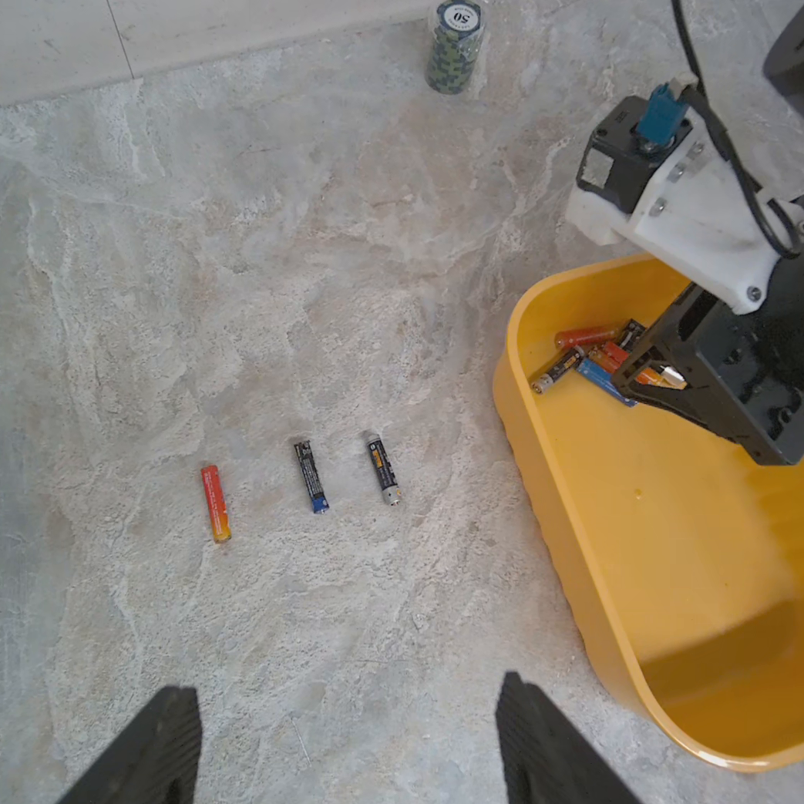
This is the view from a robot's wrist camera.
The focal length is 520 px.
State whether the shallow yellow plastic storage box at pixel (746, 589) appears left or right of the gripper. right
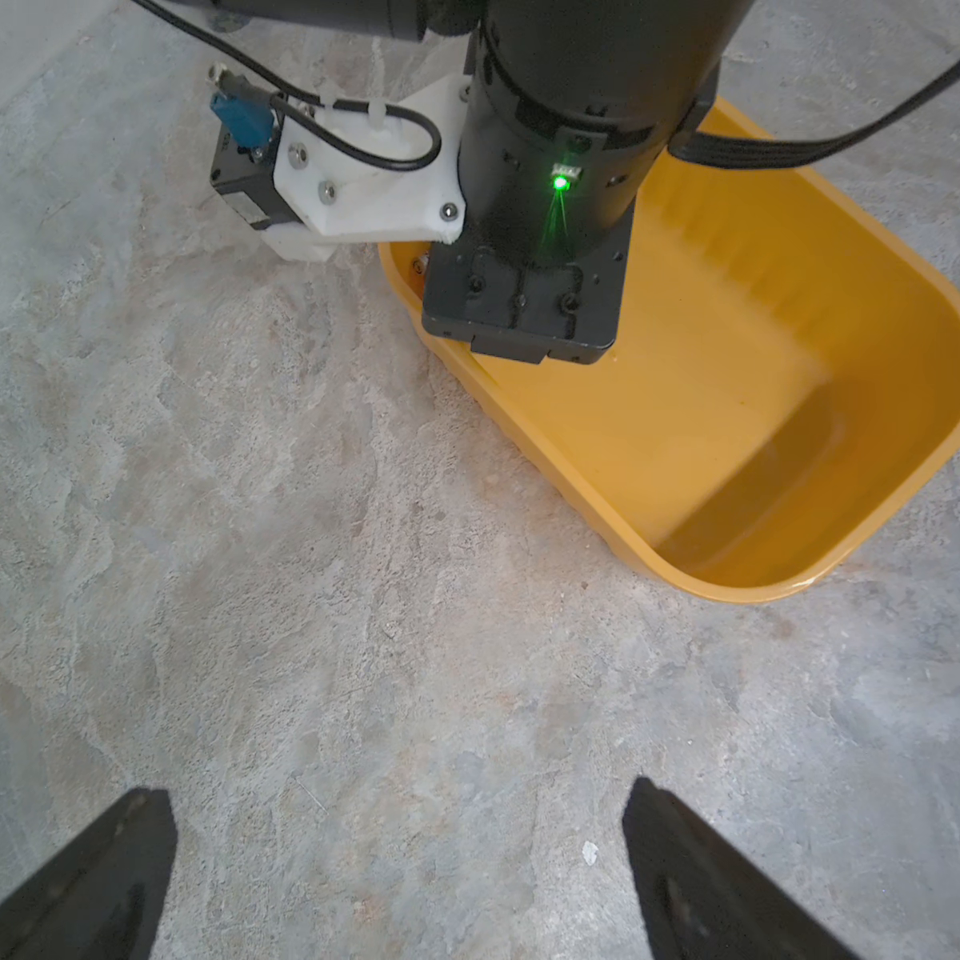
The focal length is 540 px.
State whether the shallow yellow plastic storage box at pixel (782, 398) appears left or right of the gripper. right
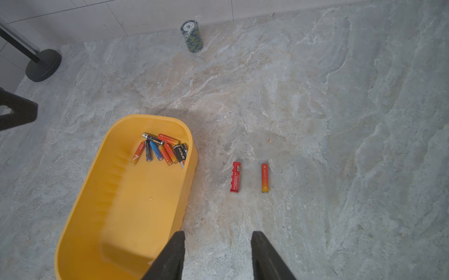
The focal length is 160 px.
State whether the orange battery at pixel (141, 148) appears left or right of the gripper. left
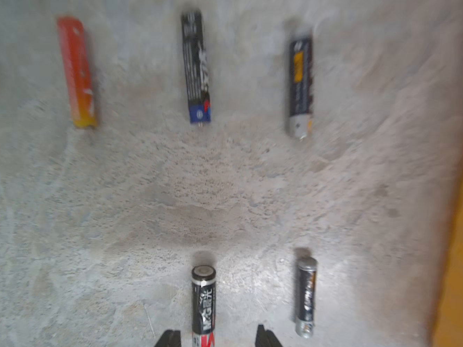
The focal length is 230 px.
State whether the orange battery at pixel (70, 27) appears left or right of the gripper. left
